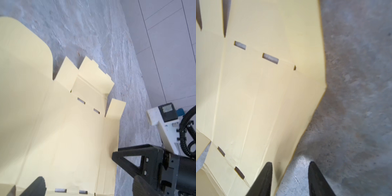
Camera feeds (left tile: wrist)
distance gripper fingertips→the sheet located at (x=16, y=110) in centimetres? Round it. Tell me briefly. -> approx 12 centimeters
